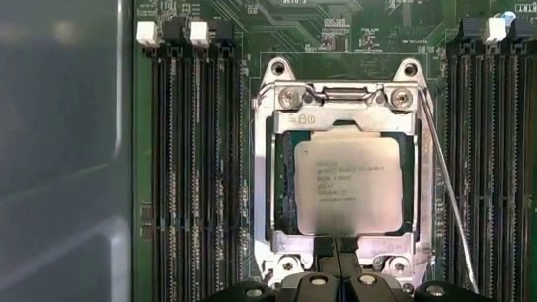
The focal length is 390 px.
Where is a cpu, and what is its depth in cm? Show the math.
Pixel: (347, 182)
Edges: (294, 183), (402, 183)
Apparent span = 402 - 294 = 108 px
Physical span ≈ 4.4 cm
Distance from the camera = focal length · physical span / apparent span = 390 · 4.4 / 108 = 15.9 cm
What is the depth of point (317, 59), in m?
0.167
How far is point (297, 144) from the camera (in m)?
0.160
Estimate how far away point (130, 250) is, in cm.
16.7
